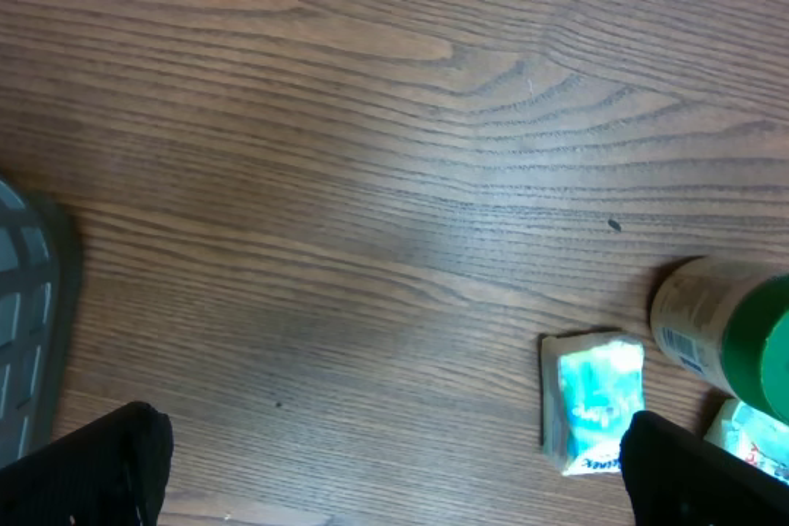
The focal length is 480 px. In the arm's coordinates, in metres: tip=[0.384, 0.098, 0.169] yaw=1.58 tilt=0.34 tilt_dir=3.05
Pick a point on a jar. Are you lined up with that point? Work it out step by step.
Jar: at (753, 320)
Going straight down, the gripper lands at: (380, 287)
Error right in the image ≈ 0.159 m
Error up in the image ≈ -0.001 m
Image right, in the arm's axes = (cos(yaw), sin(yaw)) = (cos(1.58), sin(1.58)) = (-0.009, 1.000)
Image up, in the arm's axes = (-sin(yaw), cos(yaw)) = (-1.000, -0.009)
Move = error right × image right + error up × image up = 0.159 × (-0.009, 1.000) + (-0.001) × (-1.000, -0.009) = (0.000, 0.159) m
New position = tip + move = (0.384, 0.098) + (0.000, 0.159) = (0.384, 0.257) m
Distance to move = √(0.000² + 0.159²) = 0.159 m
Lined up (within 0.02 m)? 0.159 ≥ 0.02, so no
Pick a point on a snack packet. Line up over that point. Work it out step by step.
Snack packet: at (591, 364)
Going straight down, the gripper lands at: (380, 287)
Error right in the image ≈ 0.111 m
Error up in the image ≈ -0.036 m
Image right, in the arm's axes = (cos(yaw), sin(yaw)) = (cos(1.58), sin(1.58)) = (-0.009, 1.000)
Image up, in the arm's axes = (-sin(yaw), cos(yaw)) = (-1.000, -0.009)
Move = error right × image right + error up × image up = 0.111 × (-0.009, 1.000) + (-0.036) × (-1.000, -0.009) = (0.035, 0.111) m
New position = tip + move = (0.384, 0.098) + (0.035, 0.111) = (0.419, 0.209) m
Distance to move = √(0.035² + 0.111²) = 0.116 m
Lined up to begin with (within 0.02 m)? 0.116 ≥ 0.02, so no
